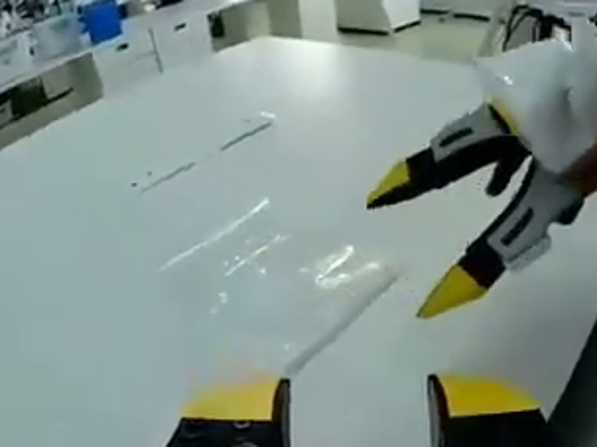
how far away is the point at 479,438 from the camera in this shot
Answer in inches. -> 2.9
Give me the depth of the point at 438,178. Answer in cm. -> 28.7
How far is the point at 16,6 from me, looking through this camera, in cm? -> 467.8
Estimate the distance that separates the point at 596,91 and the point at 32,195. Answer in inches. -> 31.5
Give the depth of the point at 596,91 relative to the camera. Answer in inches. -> 6.2
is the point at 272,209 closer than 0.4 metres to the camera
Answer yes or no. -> No
